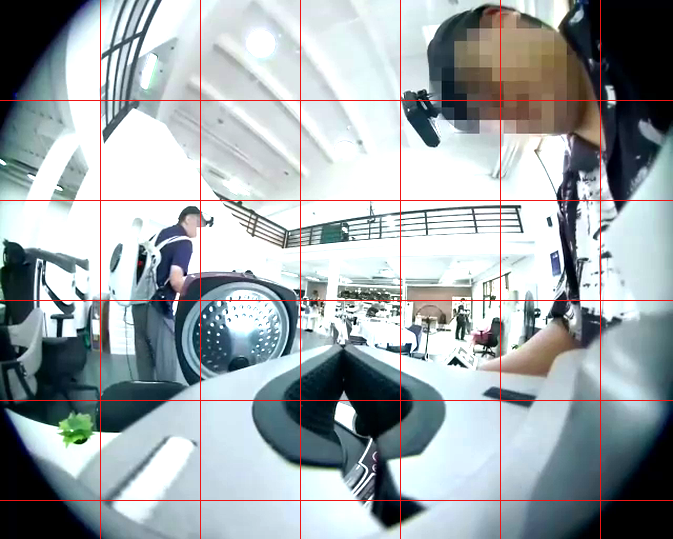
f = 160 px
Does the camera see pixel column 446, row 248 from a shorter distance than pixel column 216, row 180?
Yes
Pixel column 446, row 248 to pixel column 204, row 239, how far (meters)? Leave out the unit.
5.23
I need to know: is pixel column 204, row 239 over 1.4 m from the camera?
Yes
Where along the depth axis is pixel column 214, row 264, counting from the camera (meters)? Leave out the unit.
2.65
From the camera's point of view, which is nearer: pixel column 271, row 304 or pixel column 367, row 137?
pixel column 271, row 304
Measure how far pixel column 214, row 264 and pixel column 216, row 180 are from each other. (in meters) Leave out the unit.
5.85
